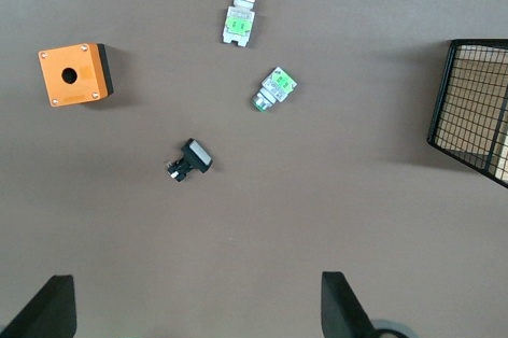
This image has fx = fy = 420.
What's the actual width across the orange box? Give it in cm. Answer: approximately 8.7 cm
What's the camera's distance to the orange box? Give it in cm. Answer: approximately 57.1 cm
